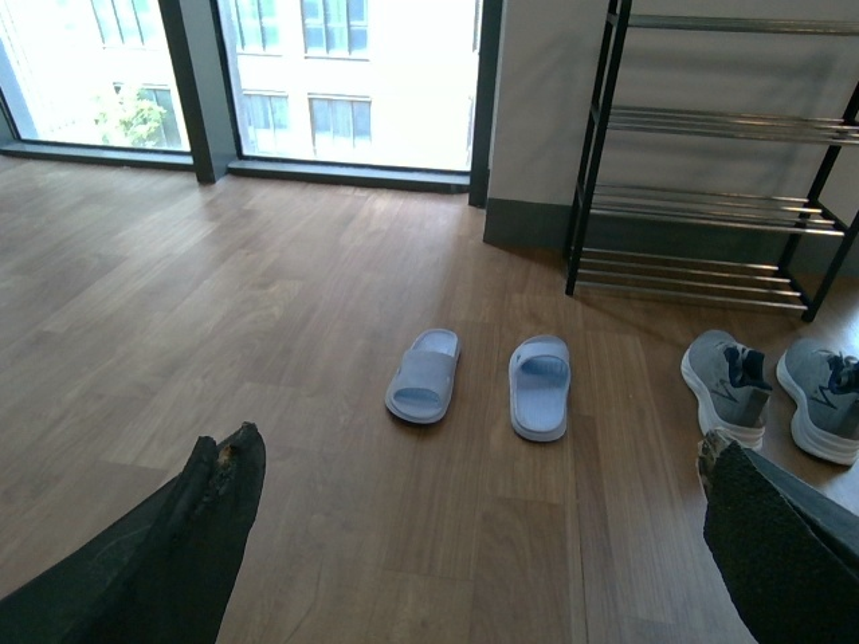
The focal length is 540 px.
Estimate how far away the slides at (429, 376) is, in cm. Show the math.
True span ≈ 8.7 cm
Endpoints: (399, 368), (452, 382)
Span in pixels = √((452 − 399)² + (382 − 368)²) = 55 px
Distance = focal length × true span / span in pixels = 540 × 8.7 / 55 = 85.4 cm
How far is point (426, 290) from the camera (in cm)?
114.1
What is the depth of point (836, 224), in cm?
111.2
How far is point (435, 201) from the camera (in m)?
1.61
